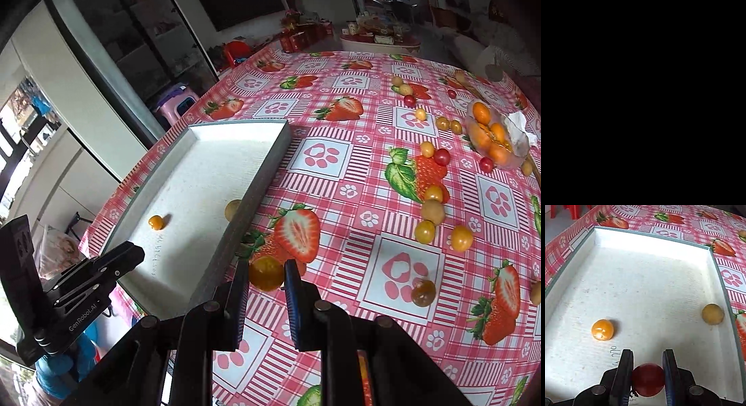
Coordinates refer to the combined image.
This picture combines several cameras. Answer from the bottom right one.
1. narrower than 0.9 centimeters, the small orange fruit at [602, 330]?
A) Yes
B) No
B)
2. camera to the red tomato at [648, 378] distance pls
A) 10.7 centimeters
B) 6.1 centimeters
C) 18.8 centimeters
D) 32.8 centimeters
A)
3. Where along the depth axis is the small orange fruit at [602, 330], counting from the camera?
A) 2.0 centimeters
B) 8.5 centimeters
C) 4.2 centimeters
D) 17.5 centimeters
D)
